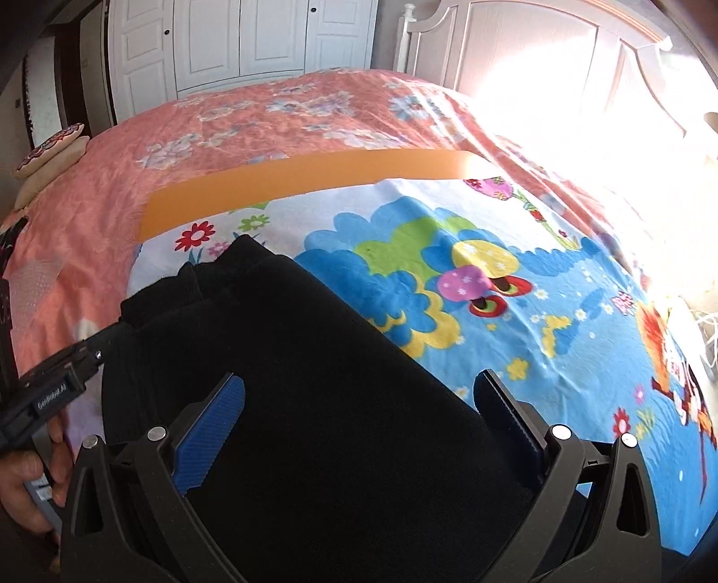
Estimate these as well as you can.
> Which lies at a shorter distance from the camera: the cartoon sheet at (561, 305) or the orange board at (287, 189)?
the cartoon sheet
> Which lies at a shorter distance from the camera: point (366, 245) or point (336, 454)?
point (336, 454)
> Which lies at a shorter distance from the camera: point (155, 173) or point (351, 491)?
point (351, 491)
